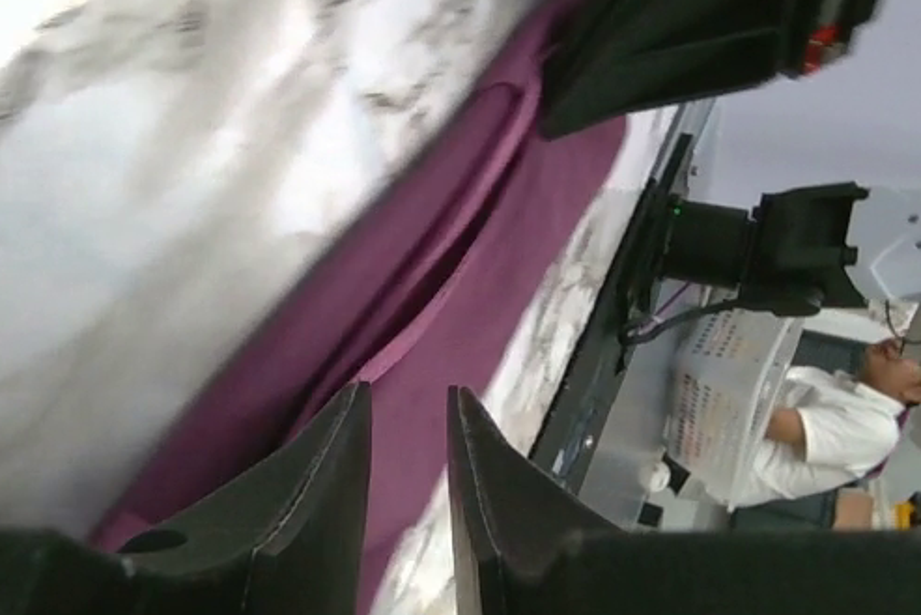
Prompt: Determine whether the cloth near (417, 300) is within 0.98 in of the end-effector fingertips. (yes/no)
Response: No

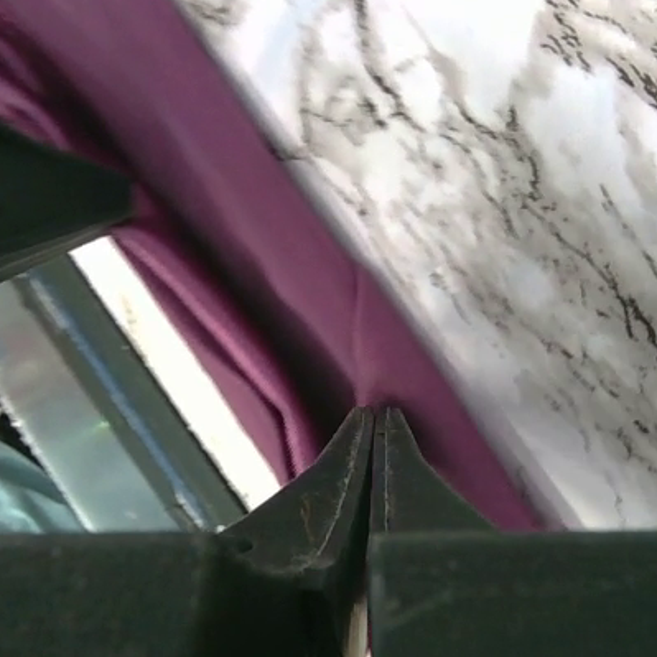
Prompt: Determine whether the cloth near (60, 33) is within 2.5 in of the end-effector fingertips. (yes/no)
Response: No

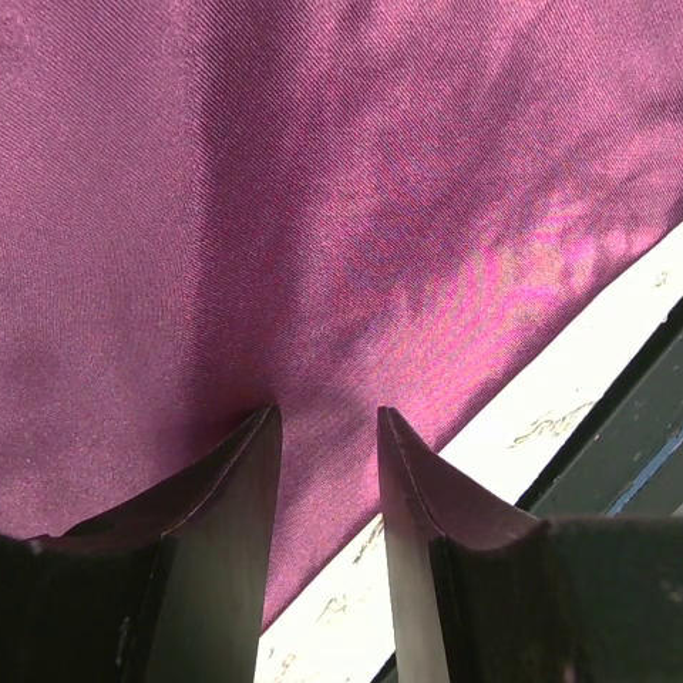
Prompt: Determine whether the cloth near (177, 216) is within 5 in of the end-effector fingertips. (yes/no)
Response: Yes

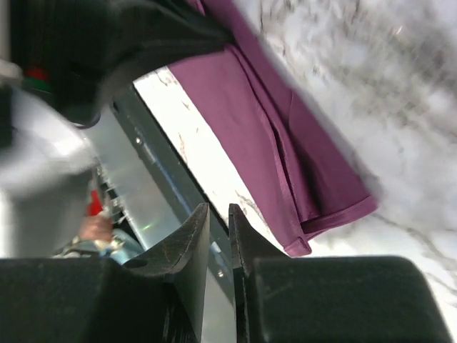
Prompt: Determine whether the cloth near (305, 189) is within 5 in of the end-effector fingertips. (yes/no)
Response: Yes

